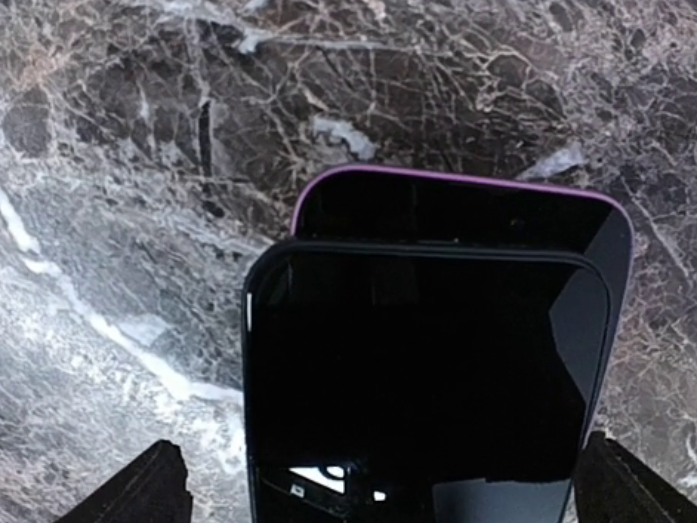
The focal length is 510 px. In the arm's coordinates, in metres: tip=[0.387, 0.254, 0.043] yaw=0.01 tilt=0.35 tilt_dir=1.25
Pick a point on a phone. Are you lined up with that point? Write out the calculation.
Phone: at (418, 402)
Where the gripper would land: (384, 471)
Error right in the image: about 0.007 m
Error up in the image: about 0.017 m
Image right, in the arm's axes = (cos(yaw), sin(yaw)) = (cos(0.01), sin(0.01)) = (1.000, 0.010)
Image up, in the arm's axes = (-sin(yaw), cos(yaw)) = (-0.010, 1.000)
Move = error right * image right + error up * image up = 0.007 * (1.000, 0.010) + 0.017 * (-0.010, 1.000) = (0.007, 0.017) m
Target = tip + move = (0.387, 0.254) + (0.007, 0.017) = (0.394, 0.271) m
Length of the move = sqrt(0.007^2 + 0.017^2) = 0.018 m
Lined up (within 0.02 m)? 0.018 < 0.02, so yes
